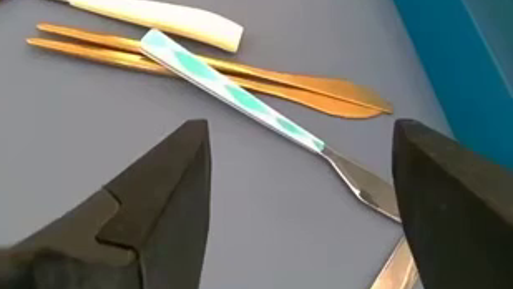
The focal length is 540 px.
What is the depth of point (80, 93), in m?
0.302
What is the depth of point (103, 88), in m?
0.306
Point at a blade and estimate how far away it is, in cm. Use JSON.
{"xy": [397, 279], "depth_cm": 26.7}
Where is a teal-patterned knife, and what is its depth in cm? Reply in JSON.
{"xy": [374, 191], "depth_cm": 29.2}
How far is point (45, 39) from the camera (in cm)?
32.0
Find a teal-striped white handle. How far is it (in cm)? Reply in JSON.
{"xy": [160, 47], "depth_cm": 30.6}
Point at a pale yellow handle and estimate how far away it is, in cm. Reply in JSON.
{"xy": [198, 24], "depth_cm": 32.7}
